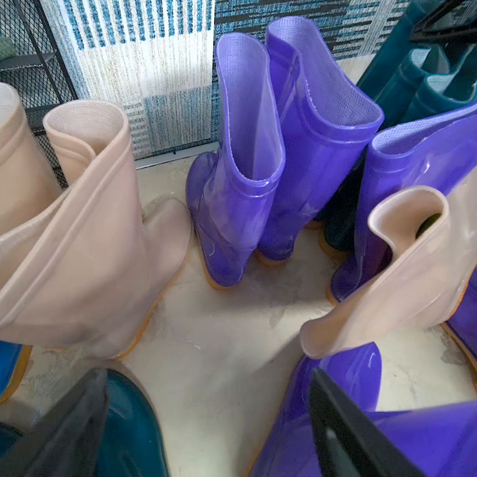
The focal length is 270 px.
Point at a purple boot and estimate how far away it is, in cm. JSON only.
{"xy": [233, 176], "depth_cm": 17.0}
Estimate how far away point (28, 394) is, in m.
0.33
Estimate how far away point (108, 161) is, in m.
0.17
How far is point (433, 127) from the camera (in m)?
0.20
